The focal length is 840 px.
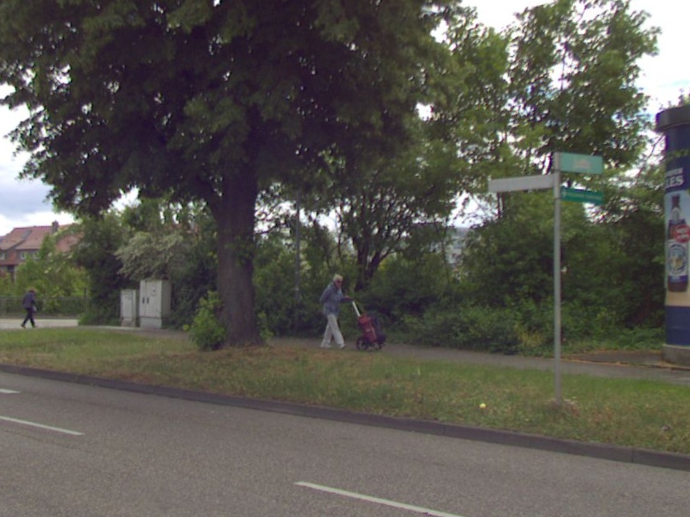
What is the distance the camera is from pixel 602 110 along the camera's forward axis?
849 inches

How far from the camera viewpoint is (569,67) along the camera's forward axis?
69.7 ft

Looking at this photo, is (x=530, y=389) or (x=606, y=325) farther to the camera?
(x=606, y=325)

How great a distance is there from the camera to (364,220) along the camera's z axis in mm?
22120

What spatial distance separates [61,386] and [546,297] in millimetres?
10072

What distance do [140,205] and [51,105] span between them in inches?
442

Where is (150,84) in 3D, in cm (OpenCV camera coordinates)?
(-336, -293, 1415)

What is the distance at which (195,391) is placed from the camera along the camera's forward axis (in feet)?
38.7

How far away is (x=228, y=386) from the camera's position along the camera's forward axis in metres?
11.7

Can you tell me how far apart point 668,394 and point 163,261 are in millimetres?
17865

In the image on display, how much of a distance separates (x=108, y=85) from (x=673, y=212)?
982 centimetres

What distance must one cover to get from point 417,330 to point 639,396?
8955 millimetres

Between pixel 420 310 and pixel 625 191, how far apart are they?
16.2 ft

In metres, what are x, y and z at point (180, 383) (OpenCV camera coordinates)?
(-2.47, 1.82, 12.32)

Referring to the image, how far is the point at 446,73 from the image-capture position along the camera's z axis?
15.5m

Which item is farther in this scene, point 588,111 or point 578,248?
point 588,111

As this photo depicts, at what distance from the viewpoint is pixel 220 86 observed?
1278 centimetres

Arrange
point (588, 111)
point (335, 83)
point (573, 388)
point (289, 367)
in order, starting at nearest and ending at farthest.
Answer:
point (573, 388) < point (289, 367) < point (335, 83) < point (588, 111)

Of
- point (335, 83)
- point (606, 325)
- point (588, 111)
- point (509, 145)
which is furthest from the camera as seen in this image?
point (588, 111)

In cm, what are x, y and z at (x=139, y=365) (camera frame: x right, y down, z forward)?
(-336, 171, 1331)

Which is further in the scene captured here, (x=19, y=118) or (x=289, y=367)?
(x=19, y=118)

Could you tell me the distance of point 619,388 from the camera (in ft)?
33.6

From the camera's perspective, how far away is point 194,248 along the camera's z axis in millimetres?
24794
